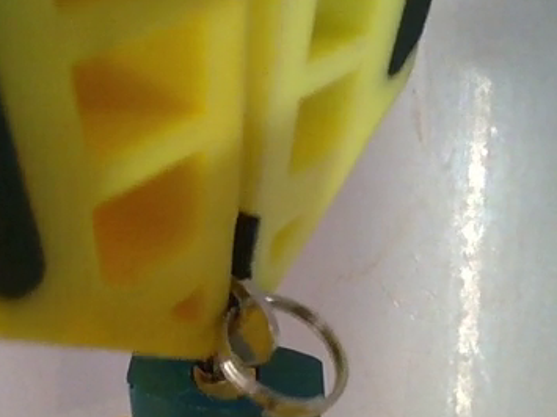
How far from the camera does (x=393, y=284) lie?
0.540ft

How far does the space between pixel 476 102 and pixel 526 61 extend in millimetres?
13

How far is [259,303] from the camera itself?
6.4 centimetres

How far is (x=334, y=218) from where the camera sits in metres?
0.18

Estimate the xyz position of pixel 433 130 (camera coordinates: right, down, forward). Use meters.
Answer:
(0.037, -0.019, 0.155)

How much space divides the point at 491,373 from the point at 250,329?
0.10 m

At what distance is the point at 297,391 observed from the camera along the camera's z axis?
7.6cm

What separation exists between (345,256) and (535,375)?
2.28 inches

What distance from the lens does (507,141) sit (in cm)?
14.2

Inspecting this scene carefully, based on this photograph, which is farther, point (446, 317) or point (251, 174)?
point (446, 317)

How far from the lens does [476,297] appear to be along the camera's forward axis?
0.484ft

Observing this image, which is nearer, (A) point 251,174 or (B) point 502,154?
(A) point 251,174

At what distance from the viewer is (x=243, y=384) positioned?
7.1 cm

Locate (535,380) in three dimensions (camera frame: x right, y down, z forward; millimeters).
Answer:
(56, 38, 138)

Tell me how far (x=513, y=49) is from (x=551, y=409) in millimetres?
78

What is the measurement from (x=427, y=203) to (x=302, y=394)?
0.298 ft

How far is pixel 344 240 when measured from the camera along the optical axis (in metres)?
0.18

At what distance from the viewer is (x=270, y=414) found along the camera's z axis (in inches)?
2.95

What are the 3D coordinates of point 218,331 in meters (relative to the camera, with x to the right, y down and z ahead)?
(-0.006, 0.013, 0.064)

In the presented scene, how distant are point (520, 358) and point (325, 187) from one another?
0.10 m
